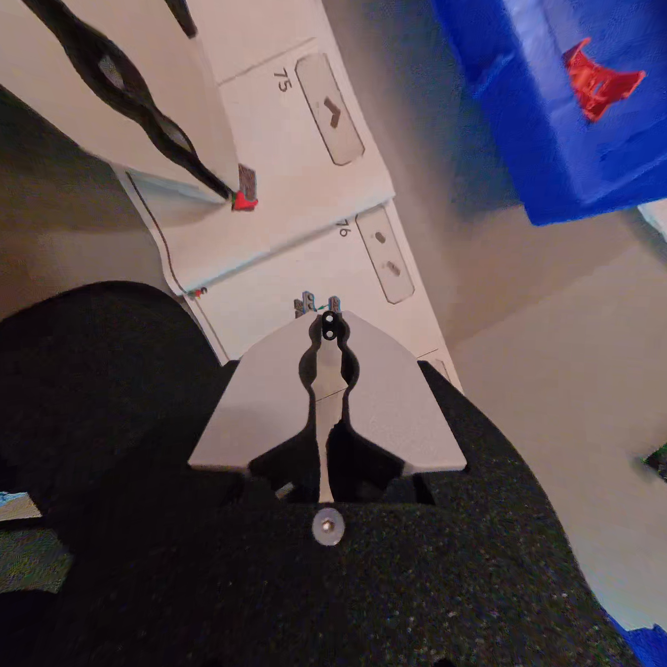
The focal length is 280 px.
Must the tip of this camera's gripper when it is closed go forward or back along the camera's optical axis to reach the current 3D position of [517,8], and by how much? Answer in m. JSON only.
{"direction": "back", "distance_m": 0.050}

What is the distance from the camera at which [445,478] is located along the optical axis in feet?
0.201

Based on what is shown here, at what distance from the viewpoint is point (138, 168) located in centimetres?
11.8

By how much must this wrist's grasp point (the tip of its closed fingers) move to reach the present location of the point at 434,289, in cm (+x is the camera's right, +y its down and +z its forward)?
(6.0, -1.6, 1.9)

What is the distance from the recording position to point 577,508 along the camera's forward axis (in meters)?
0.193

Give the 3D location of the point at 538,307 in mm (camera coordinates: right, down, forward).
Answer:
(122, -15, 166)

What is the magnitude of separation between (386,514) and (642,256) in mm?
217

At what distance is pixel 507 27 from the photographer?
96 mm

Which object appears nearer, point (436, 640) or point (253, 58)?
point (436, 640)

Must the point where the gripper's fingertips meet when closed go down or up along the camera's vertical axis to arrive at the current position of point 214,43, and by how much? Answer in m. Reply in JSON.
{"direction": "up", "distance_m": 0.130}

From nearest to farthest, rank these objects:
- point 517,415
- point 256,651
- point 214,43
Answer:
point 256,651, point 214,43, point 517,415

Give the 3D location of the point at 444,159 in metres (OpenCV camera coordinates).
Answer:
(0.060, -0.093, 0.150)

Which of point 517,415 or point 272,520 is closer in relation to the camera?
point 272,520

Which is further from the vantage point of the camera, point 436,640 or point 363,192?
point 363,192

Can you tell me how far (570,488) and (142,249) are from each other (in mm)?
308

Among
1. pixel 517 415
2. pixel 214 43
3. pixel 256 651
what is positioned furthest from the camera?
pixel 517 415

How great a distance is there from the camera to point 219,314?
161mm

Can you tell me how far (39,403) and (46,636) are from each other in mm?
157

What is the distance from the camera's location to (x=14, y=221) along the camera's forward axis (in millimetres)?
149

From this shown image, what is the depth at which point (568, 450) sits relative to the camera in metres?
0.184

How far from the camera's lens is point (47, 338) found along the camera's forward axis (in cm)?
14.4

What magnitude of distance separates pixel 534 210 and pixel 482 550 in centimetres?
13.9

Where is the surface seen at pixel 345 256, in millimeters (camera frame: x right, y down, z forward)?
(7, -43, 157)

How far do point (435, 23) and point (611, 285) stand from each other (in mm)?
171

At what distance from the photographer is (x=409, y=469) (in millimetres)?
63

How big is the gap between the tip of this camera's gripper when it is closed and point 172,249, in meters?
0.093

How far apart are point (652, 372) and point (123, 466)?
32.2cm
